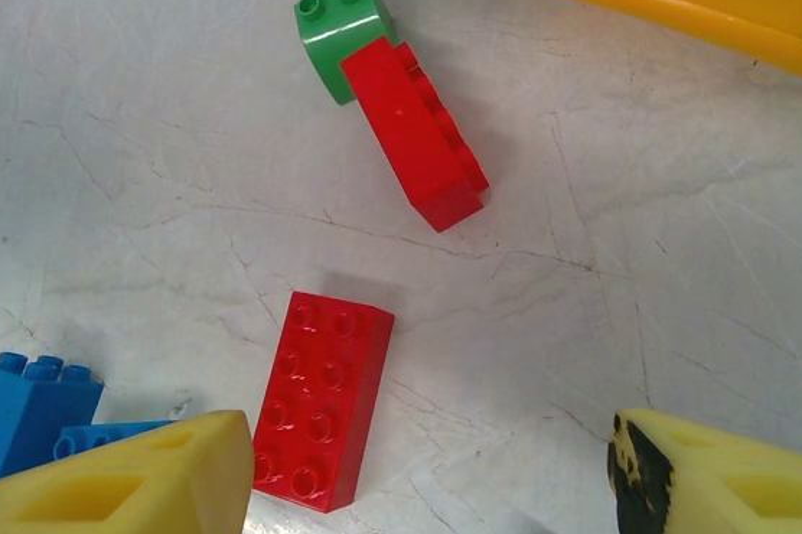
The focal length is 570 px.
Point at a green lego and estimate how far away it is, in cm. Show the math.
Pixel: (342, 18)
Edges: (309, 57), (389, 17)
Size in the image = √((389 - 309)² + (57 - 17)²) = 89 px
Physical size ≈ 3.4 cm
Distance from the camera = focal length × physical size / size in the image = 570 × 3.4 / 89 = 21.8 cm
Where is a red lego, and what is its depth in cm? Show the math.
Pixel: (319, 400)
Edges: (296, 501), (341, 301)
Size in the image = √((341 - 296)² + (501 - 301)²) = 205 px
Physical size ≈ 6.1 cm
Distance from the camera = focal length × physical size / size in the image = 570 × 6.1 / 205 = 17.0 cm
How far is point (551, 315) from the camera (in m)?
0.18
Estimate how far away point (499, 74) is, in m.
0.22
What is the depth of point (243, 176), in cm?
23.8
